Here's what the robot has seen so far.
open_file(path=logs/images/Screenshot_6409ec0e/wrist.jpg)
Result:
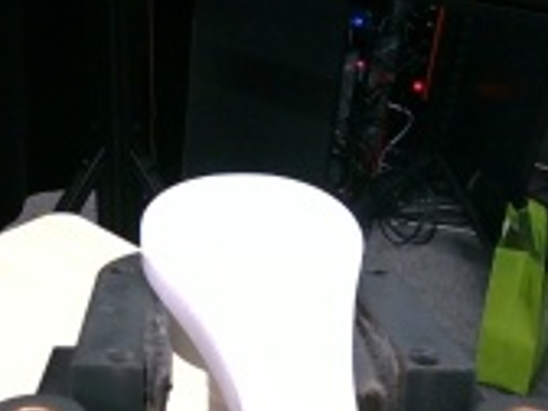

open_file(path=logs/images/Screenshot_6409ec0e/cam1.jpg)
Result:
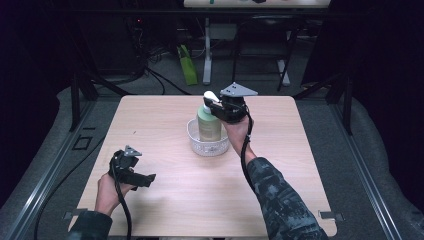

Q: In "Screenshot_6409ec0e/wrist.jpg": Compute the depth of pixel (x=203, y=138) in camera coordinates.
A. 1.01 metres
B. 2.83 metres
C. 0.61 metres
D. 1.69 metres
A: D. 1.69 metres
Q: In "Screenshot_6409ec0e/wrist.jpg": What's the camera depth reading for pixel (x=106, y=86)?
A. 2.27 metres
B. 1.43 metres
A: B. 1.43 metres
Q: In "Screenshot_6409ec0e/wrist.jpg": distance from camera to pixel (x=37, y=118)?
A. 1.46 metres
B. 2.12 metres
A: A. 1.46 metres
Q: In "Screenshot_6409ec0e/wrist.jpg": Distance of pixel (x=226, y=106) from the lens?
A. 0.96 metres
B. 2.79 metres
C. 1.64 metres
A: C. 1.64 metres
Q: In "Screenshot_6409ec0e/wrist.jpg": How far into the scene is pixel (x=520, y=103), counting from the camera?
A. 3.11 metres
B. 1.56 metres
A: B. 1.56 metres
